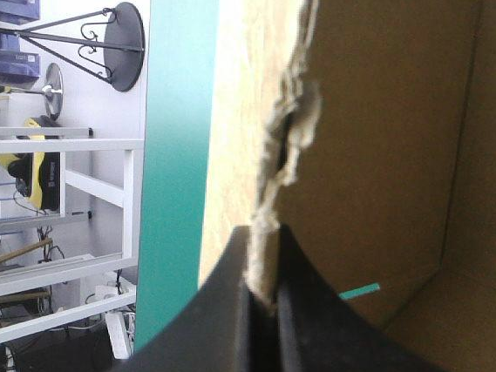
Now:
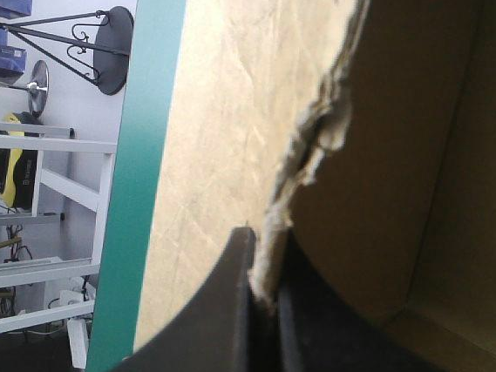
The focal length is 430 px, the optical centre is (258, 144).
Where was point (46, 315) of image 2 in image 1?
[83, 311]
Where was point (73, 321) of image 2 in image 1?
[111, 314]
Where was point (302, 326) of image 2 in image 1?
on the gripper
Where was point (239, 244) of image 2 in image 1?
on the gripper
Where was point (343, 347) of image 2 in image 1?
on the gripper
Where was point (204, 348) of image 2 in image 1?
on the gripper
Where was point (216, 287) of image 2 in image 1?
on the gripper
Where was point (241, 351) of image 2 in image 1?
on the gripper
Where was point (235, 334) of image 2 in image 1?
on the gripper
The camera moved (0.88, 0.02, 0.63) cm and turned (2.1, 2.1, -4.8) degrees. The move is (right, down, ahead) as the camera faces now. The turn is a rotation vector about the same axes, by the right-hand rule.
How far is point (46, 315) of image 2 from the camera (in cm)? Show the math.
In image 1: (83, 311)
Lens distortion: small
With the camera's turn undone = (83, 311) rotated by (-2.1, -2.1, 4.8) degrees = (47, 316)
Parallax in x = 47 - 46 = 1 px, too small to triangulate
Estimated depth ≈ 274.0 cm
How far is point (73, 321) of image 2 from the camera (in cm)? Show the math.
In image 1: (111, 314)
Lens distortion: small
With the camera's turn undone = (111, 314) rotated by (-2.1, -2.1, 4.8) degrees = (76, 321)
Parallax in x = 76 - 73 = 3 px, too small to triangulate
Estimated depth ≈ 294.5 cm
